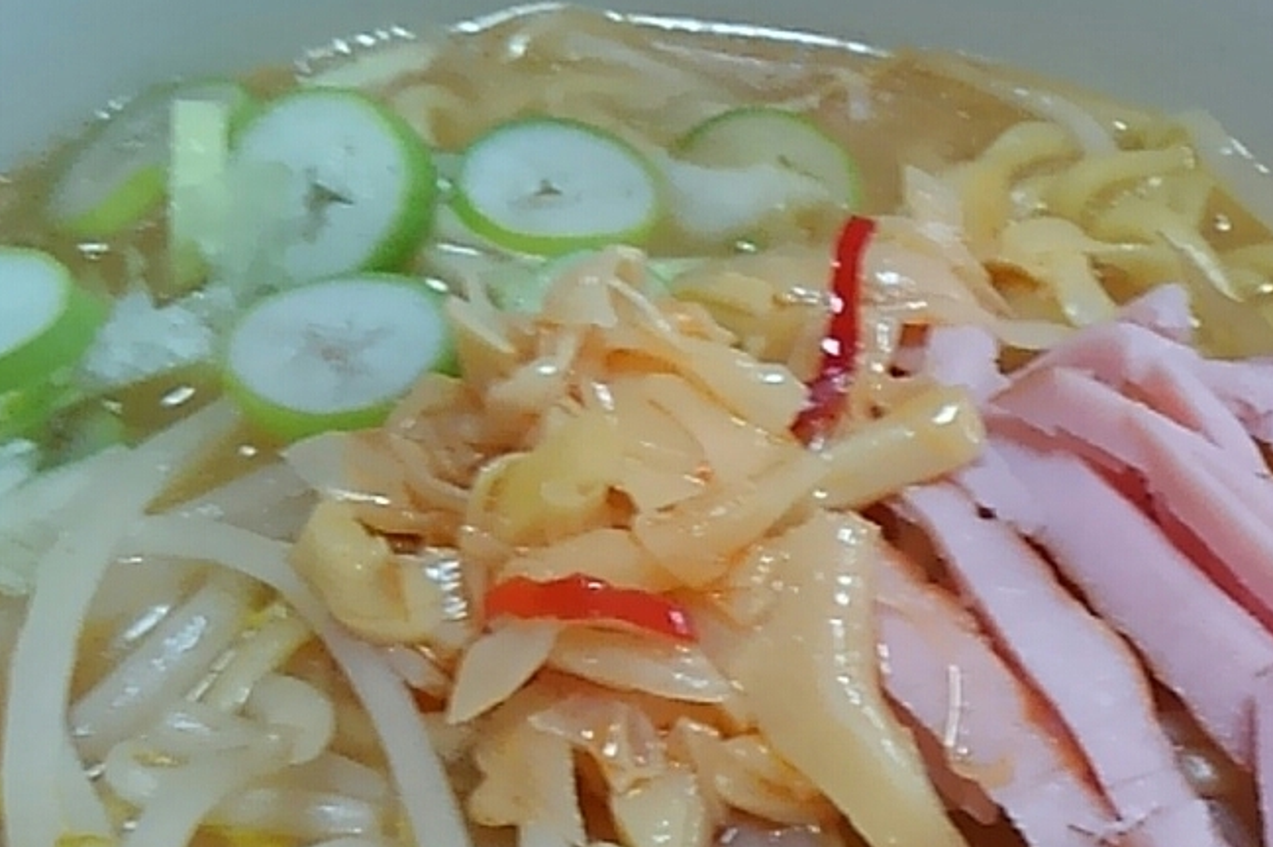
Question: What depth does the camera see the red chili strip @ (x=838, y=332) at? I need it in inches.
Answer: 8 in

